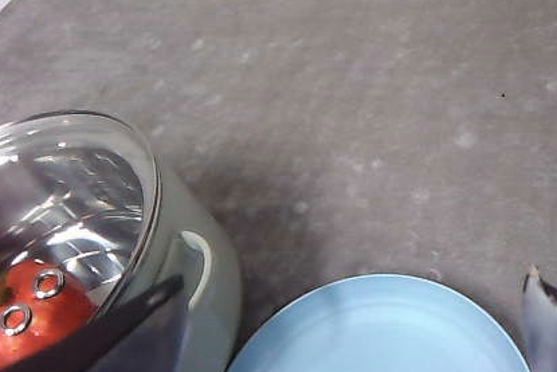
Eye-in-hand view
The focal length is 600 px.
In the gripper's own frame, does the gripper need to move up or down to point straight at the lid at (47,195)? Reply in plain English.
To aim directly at the lid at (47,195), the end effector must shift, in its own frame, down.
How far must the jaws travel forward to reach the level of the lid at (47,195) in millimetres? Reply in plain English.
About 287 millimetres along the axis.
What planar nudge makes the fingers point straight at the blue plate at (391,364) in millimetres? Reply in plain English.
Go 23 millimetres to the right and 179 millimetres down.
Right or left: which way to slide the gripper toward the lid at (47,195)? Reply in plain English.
The answer is left.
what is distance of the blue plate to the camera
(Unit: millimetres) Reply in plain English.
It's roughly 384 millimetres from the lens.
